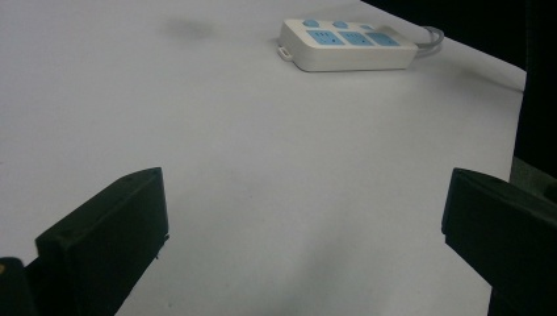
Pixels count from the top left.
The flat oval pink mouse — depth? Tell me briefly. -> I don't see any flat oval pink mouse in this image.
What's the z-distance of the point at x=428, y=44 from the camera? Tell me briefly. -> Looks like 43.6 cm.
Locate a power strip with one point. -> x=348, y=45
